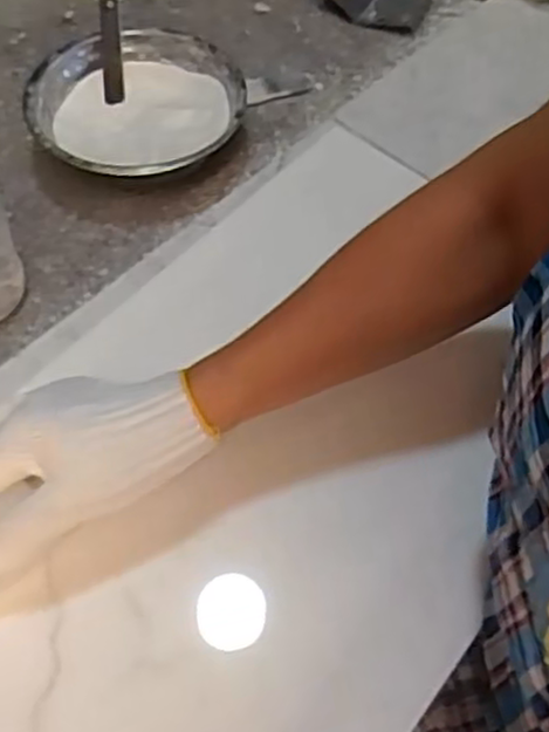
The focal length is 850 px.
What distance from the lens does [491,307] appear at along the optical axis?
0.47 metres

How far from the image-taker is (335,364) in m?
0.46

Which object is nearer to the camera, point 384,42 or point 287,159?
point 287,159

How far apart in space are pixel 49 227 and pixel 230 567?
0.31 meters

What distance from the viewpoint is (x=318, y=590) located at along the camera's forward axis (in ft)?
1.61

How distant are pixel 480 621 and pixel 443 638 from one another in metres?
0.02

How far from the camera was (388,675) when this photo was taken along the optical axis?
0.47m

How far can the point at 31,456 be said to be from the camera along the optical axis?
0.45 meters

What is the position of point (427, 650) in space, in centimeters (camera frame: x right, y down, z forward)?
(8.3, 15.3, 47.3)

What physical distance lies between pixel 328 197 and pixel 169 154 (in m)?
0.13

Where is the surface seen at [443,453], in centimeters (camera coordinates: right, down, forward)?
(10.3, 5.3, 52.2)

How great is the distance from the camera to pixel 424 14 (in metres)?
0.82

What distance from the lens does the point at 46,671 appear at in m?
0.46

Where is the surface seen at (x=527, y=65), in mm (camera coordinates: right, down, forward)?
(236, -281, 771)

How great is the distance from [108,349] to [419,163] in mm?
303

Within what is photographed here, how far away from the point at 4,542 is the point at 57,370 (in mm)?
153

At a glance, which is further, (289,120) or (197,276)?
(289,120)

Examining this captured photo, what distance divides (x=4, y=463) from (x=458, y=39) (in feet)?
1.91

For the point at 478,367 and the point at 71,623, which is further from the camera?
the point at 478,367

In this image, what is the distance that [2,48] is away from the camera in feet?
2.50

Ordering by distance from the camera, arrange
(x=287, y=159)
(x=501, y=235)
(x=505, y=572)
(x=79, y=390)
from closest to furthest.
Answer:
(x=505, y=572) < (x=501, y=235) < (x=79, y=390) < (x=287, y=159)

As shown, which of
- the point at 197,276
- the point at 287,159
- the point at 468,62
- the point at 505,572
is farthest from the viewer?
the point at 468,62

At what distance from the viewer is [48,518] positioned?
1.426 ft
